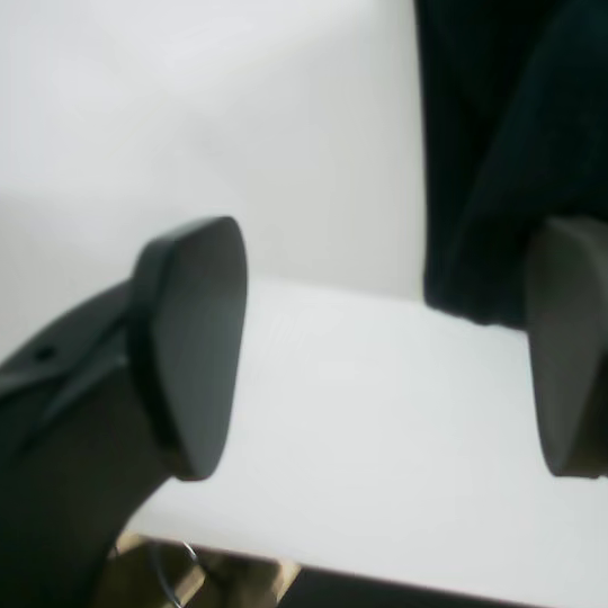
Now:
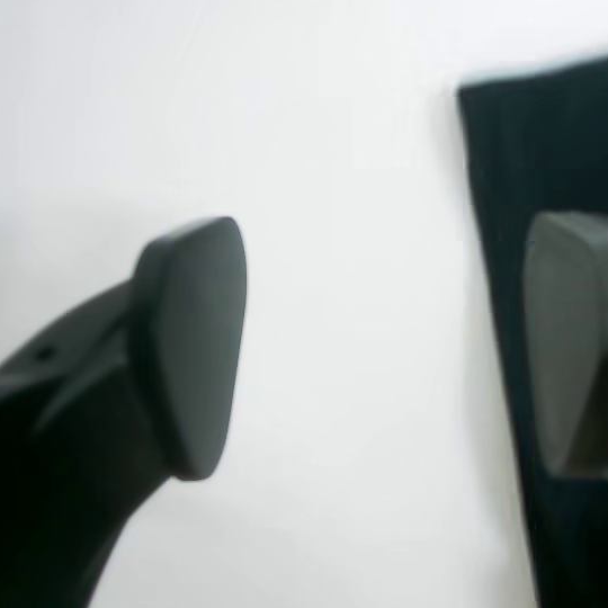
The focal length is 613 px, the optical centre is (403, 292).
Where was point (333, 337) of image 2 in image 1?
[342, 75]
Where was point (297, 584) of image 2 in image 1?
[310, 382]
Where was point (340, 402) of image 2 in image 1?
[354, 157]
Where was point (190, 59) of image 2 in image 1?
out of view
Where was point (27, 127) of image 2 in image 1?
out of view
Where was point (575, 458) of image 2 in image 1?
on the gripper
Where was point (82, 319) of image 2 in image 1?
on the gripper
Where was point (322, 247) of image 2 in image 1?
out of view
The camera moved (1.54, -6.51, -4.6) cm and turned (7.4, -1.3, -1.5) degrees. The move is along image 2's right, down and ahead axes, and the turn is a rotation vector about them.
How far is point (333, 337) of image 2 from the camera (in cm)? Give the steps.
Same point in image 1: (342, 75)
Lens distortion: small
Without the rotation = (342, 75) rotated by (-7.4, 1.3, 1.5) degrees = (362, 160)
Disparity in y = 160 − 337 = -177 px
Pixels from centre = 160 − 292 = -132 px
Depth = (focal length × move down − pixels from centre × move ahead) ÷ disparity = (613 × (-6.51) − (-132) × (-4.6)) ÷ (-177) = (-3990.63 − 607.2) ÷ (-177) = -4597.83 ÷ (-177) = 26.0 cm
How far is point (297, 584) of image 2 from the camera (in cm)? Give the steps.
Same point in image 1: (310, 382)
Lens distortion: small
Without the rotation = (310, 382) rotated by (-7.4, 1.3, 1.5) degrees = (318, 462)
Disparity in y = 462 − 584 = -122 px
Pixels from centre = 462 − 292 = 170 px
Depth = (focal length × move down − pixels from centre × move ahead) ÷ disparity = (613 × (-6.51) − 170 × (-4.6)) ÷ (-122) = (-3990.63 − (-782)) ÷ (-122) = -3208.63 ÷ (-122) = 26.3 cm
